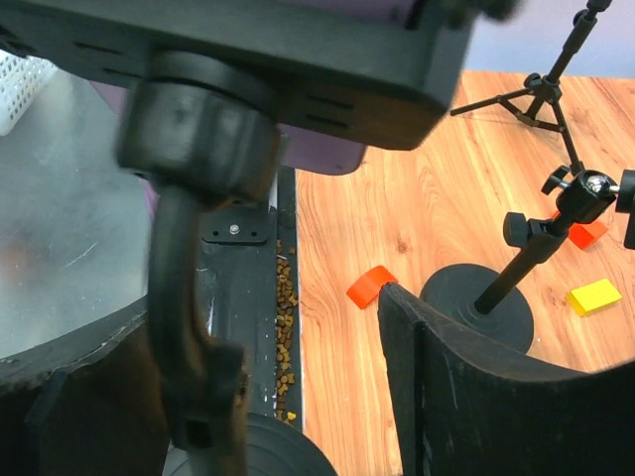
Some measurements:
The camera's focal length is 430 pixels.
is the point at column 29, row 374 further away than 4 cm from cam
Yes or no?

yes

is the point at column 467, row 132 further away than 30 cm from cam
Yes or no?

yes

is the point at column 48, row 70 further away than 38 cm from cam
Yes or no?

yes

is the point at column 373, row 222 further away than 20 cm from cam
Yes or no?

yes

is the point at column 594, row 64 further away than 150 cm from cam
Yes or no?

no

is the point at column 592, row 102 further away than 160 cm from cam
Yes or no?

no

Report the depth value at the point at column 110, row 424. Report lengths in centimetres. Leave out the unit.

8.5

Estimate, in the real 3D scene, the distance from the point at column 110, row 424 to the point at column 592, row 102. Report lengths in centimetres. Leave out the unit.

79.0

